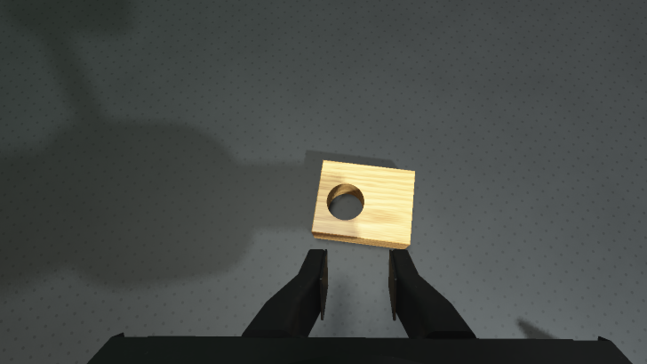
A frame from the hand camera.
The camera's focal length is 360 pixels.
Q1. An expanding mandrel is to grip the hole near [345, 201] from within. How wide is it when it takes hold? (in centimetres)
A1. about 2.6 centimeters

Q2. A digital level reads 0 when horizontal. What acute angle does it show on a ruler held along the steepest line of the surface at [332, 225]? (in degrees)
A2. about 0°

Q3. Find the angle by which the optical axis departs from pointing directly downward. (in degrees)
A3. about 18°

